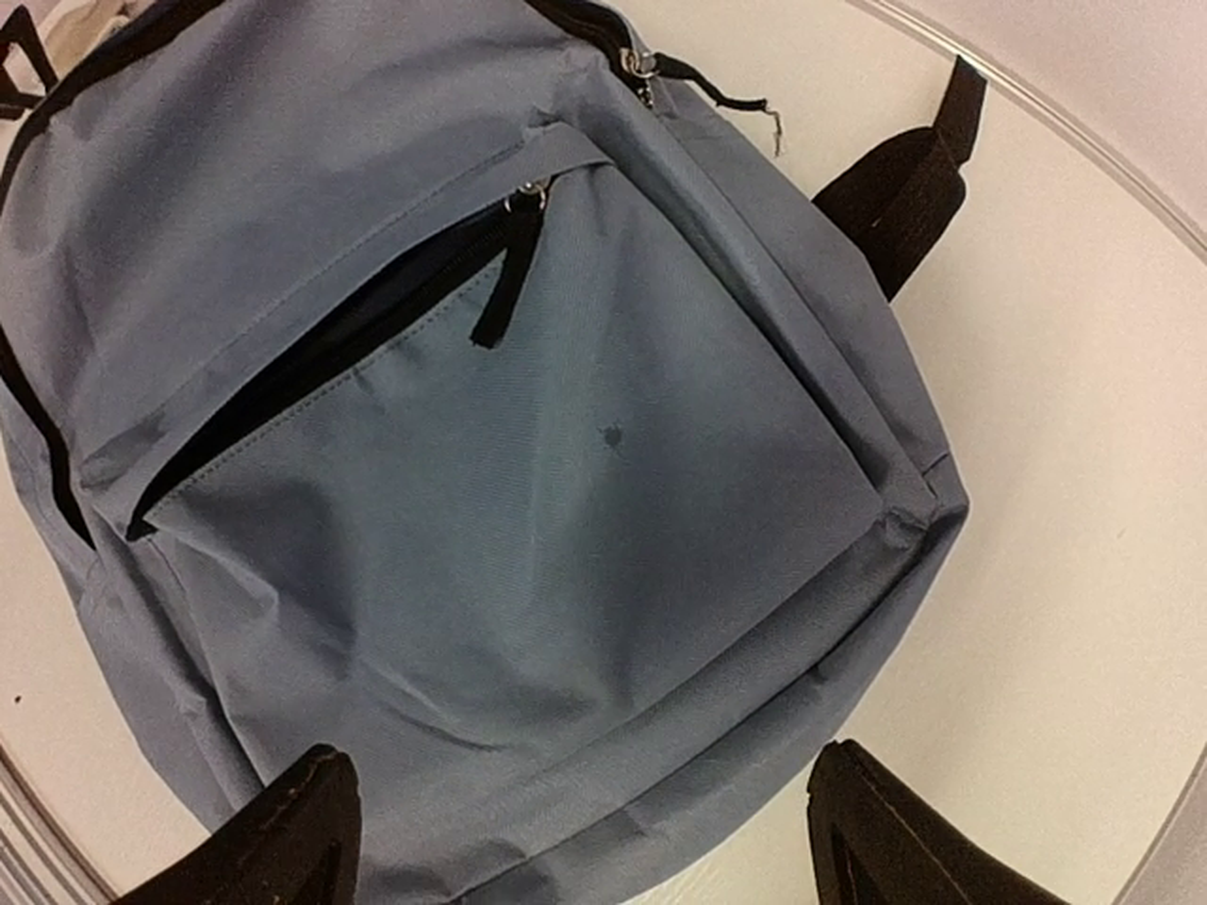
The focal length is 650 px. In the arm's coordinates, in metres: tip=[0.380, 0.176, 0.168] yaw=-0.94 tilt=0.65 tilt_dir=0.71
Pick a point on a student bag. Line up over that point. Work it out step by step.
Student bag: at (508, 470)
Spot straight below the gripper: (615, 681)
Gap right in the image ≈ -0.032 m
Gap up in the image ≈ 0.064 m
Image right, in the arm's axes = (cos(yaw), sin(yaw)) = (cos(-0.94), sin(-0.94)) = (0.590, -0.808)
Image up, in the arm's axes = (-sin(yaw), cos(yaw)) = (0.808, 0.590)
Move = gap right × image right + gap up × image up = -0.032 × (0.590, -0.808) + 0.064 × (0.808, 0.590) = (0.033, 0.064) m
Target = tip + move = (0.380, 0.176) + (0.033, 0.064) = (0.413, 0.240) m
Length of the move = √(0.033² + 0.064²) = 0.072 m
Lined up before moving (within 0.02 m)? 0.072 ≥ 0.02, so no
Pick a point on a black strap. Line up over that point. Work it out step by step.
Black strap: at (906, 178)
Spot straight below the gripper: (615, 681)
Gap right in the image ≈ 0.133 m
Gap up in the image ≈ 0.200 m
Image right, in the arm's axes = (cos(yaw), sin(yaw)) = (cos(-0.94), sin(-0.94)) = (0.590, -0.808)
Image up, in the arm's axes = (-sin(yaw), cos(yaw)) = (0.808, 0.590)
Move = gap right × image right + gap up × image up = 0.133 × (0.590, -0.808) + 0.200 × (0.808, 0.590) = (0.240, 0.011) m
Target = tip + move = (0.380, 0.176) + (0.240, 0.011) = (0.620, 0.187) m
Length of the move = √(0.240² + 0.011²) = 0.240 m
Lined up before moving (within 0.02 m)? 0.240 ≥ 0.02, so no
